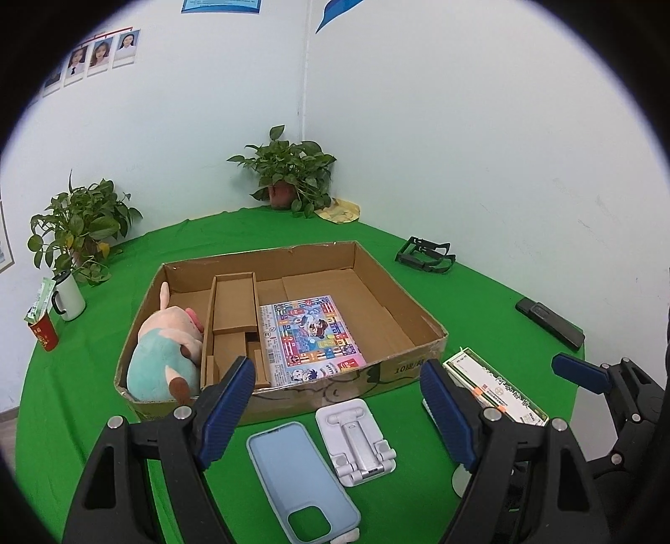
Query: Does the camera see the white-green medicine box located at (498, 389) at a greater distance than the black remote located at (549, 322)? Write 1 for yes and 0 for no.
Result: 0
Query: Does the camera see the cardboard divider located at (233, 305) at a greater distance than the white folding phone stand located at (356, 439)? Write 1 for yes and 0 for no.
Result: 1
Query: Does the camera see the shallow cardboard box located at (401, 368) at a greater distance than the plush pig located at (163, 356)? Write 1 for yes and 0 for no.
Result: 1
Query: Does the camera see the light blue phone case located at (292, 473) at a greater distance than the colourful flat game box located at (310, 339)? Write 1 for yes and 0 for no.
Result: 0
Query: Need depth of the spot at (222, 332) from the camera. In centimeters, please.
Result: 34.2 cm
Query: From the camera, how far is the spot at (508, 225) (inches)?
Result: 21.0 in
